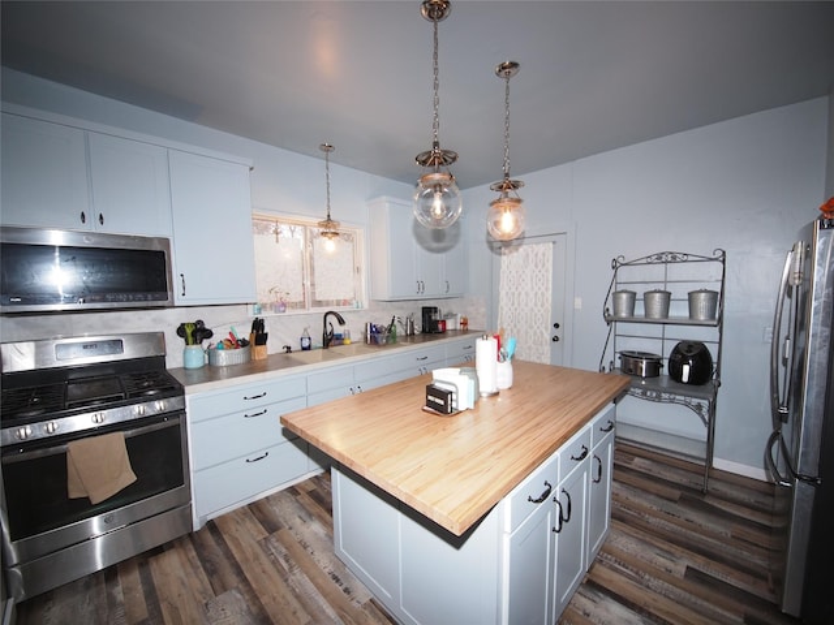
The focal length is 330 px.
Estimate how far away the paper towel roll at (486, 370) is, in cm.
168.7
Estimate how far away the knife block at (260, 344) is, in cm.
270.9
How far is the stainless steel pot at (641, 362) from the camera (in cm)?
276.4
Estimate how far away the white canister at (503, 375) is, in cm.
181.1
